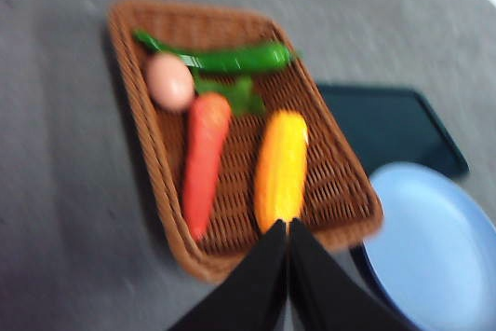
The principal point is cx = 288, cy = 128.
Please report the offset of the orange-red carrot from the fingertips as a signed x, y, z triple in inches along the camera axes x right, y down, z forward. -2.9, -0.2, 9.5
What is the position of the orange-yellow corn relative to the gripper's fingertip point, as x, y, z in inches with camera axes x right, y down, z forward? -0.3, 0.3, 10.0
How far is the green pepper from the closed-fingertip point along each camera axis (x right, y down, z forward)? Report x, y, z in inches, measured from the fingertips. -2.6, -4.1, 13.1
